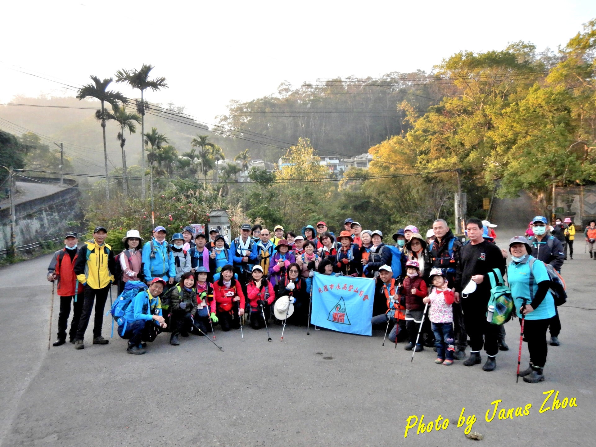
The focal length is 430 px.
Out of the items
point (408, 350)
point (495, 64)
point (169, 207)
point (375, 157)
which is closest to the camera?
point (408, 350)

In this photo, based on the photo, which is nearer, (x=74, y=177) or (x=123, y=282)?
(x=123, y=282)

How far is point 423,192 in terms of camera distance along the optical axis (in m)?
36.3

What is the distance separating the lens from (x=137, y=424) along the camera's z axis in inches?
160

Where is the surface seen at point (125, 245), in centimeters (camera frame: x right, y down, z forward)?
(-302, 39, 746)

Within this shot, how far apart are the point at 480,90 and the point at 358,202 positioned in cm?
1468

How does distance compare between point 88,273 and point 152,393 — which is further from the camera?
point 88,273

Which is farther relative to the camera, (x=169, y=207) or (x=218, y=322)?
(x=169, y=207)

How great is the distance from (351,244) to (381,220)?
3345 centimetres

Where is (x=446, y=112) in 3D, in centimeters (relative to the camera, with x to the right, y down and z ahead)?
(1221, -908, 3488)

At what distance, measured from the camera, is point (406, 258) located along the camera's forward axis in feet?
24.0

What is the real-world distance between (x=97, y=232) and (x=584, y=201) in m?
31.8

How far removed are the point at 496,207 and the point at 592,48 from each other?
20.7 meters

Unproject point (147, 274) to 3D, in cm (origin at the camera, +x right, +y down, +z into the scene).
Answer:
(-264, 90, 748)

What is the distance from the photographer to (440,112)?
3603 centimetres

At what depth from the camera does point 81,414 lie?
4328mm

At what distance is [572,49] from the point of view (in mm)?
22719

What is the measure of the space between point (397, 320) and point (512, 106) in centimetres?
2320

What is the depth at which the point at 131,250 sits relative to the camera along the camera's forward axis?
291 inches

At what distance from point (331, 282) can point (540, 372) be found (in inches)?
147

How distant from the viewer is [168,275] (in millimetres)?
7922

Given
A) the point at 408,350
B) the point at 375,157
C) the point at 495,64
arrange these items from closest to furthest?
1. the point at 408,350
2. the point at 495,64
3. the point at 375,157

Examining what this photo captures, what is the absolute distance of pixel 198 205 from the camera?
55.8ft
